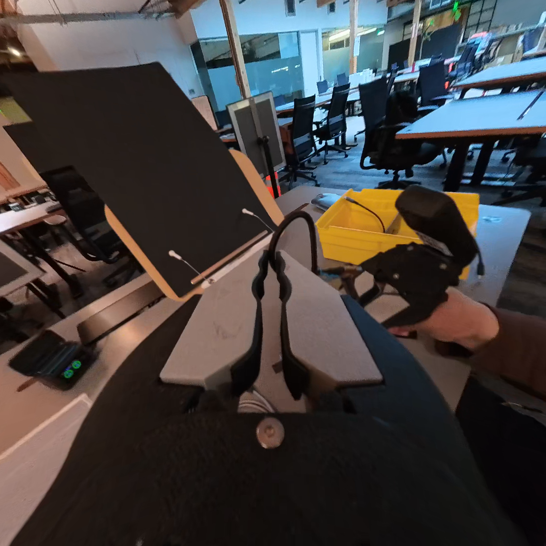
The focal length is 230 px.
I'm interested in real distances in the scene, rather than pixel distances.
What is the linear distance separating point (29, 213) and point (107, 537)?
106.50 inches

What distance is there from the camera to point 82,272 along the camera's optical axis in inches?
97.46

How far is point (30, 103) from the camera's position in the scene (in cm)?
37.5

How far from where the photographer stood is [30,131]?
77.03 inches

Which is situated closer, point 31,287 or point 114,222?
point 114,222

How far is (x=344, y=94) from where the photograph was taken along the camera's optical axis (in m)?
3.355

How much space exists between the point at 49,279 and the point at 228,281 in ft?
11.014

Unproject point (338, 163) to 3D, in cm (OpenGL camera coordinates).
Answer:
(106.5, 178.1, -372.2)

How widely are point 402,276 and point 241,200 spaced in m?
0.395

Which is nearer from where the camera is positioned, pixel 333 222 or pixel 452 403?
pixel 452 403

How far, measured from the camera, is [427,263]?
0.778 feet

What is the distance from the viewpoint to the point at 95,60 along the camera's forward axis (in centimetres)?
488.4

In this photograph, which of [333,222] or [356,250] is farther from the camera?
[333,222]

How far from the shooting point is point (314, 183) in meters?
3.191

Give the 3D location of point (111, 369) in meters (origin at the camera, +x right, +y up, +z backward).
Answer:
(-0.312, -0.187, -0.442)

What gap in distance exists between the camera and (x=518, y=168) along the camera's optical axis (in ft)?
7.672

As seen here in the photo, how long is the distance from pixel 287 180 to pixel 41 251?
2.949m

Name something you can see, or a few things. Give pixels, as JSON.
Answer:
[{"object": "bendy black cable", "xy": [297, 214]}]
